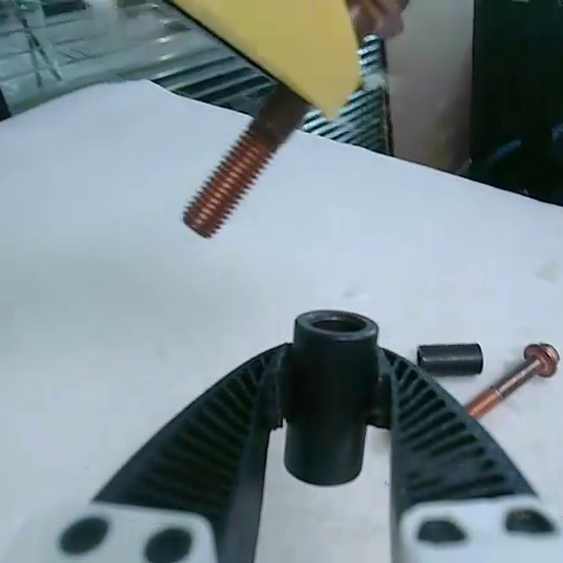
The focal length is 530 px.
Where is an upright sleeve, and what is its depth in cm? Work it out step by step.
Position in the image: (330, 399)
Endpoints: (327, 309), (336, 484)
Size in the image = sqrt((336 - 327)^2 + (484 - 309)^2) = 175 px
Physical size ≈ 4.2 cm
Distance from the camera = focal length * physical size / size in the image = 530 * 4.2 / 175 = 12.7 cm
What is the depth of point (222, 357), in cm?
32.2
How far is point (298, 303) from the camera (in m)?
0.366
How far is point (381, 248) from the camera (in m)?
0.426
